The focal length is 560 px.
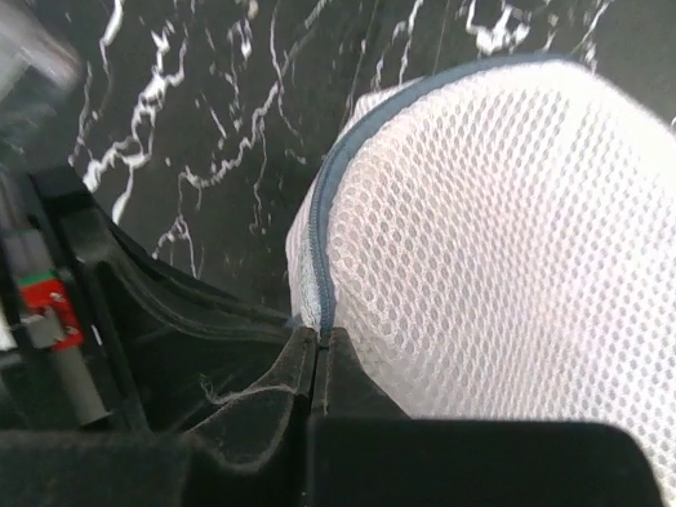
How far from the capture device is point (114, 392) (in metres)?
0.150

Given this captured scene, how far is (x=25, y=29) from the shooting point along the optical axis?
0.107 meters

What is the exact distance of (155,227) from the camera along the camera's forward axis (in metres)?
0.348

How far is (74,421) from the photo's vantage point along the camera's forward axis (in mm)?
145

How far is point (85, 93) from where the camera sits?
358mm

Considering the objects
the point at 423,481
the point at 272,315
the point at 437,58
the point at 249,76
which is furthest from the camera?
the point at 249,76

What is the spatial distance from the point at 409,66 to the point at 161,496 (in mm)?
284

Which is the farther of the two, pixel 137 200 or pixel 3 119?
pixel 137 200

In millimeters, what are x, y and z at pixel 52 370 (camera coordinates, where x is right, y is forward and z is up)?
(-69, 136, -29)

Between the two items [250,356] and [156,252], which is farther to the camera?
[156,252]

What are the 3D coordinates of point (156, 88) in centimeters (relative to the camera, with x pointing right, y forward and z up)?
(-10.8, 34.0, 9.9)

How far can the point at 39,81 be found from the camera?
11.2 cm

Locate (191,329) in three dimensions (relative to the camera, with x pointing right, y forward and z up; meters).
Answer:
(-0.045, 0.171, -0.023)

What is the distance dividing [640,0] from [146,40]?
0.267m

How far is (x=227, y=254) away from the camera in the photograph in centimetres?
33.3

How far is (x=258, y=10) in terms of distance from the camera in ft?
1.033

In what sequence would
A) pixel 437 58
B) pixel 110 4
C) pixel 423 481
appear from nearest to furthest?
pixel 423 481
pixel 437 58
pixel 110 4

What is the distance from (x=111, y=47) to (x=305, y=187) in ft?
0.508

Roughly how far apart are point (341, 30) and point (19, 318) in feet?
0.758

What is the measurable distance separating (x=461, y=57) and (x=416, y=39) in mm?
25

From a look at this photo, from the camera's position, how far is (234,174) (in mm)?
328

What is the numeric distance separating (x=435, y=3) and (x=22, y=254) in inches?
9.09

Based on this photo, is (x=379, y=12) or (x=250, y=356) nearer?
(x=250, y=356)
